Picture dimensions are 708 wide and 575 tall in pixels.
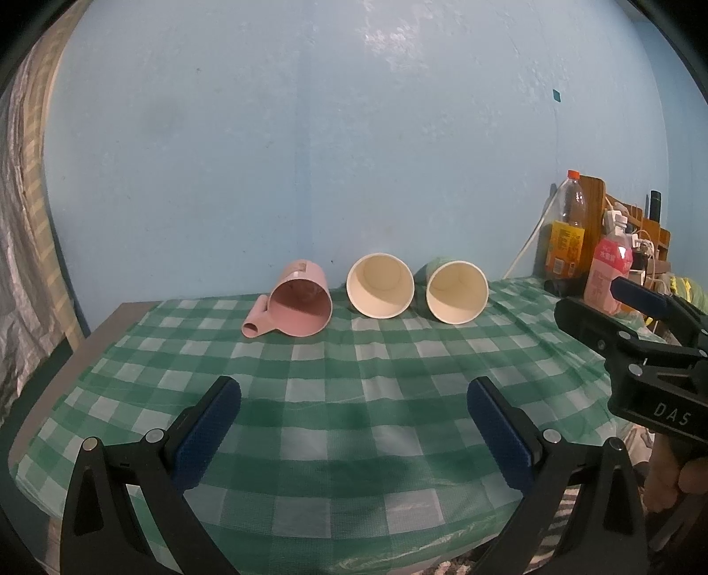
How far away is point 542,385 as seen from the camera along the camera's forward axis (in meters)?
0.225

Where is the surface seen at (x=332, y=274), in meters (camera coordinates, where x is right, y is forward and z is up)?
(-0.031, 0.448, 0.038)

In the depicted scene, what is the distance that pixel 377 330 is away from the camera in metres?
0.338

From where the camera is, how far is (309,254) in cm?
42.7

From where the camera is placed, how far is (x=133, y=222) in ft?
1.090

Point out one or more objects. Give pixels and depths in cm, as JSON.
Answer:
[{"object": "green paper cup", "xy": [455, 297], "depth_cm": 37.6}, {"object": "handle", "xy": [259, 318], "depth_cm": 30.5}, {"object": "green checked cloth", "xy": [354, 398], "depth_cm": 22.8}, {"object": "orange paper cup", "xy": [380, 291], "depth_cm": 39.7}]

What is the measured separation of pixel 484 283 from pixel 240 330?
1.062 feet

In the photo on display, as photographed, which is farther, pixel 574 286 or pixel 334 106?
pixel 574 286

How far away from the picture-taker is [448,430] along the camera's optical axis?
190 millimetres

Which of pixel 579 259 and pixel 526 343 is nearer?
pixel 526 343

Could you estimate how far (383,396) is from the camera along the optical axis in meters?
0.230

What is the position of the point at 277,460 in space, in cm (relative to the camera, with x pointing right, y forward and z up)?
(-5.2, 16.3, -11.5)

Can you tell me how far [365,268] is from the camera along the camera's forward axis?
36.1cm

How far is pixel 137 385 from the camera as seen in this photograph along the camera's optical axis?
0.209 metres

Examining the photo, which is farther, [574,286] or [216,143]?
[574,286]

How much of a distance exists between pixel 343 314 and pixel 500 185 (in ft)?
1.289

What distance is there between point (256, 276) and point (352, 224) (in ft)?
0.570

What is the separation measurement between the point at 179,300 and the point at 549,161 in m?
0.809
